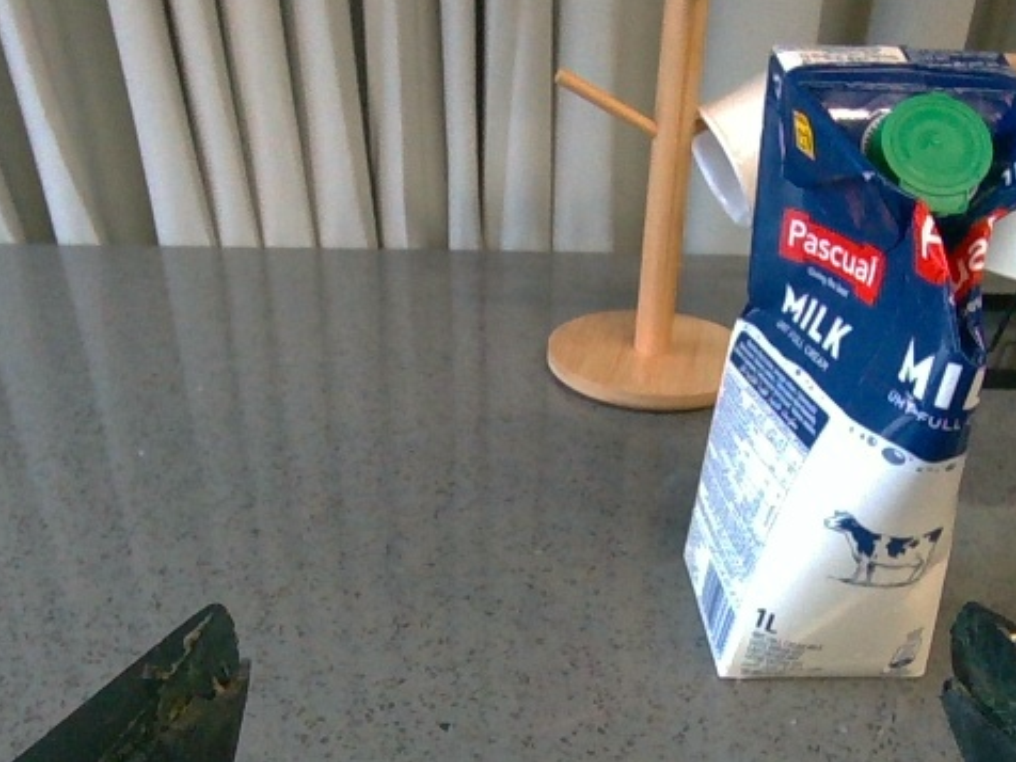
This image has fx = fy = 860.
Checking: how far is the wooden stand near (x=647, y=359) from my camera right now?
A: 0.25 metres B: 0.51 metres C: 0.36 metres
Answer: B
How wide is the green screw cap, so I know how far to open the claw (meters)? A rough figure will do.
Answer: 0.03 metres
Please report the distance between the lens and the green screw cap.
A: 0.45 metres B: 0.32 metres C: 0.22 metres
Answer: C
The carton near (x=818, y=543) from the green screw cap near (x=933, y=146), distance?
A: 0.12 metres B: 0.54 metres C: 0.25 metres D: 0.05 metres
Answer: A
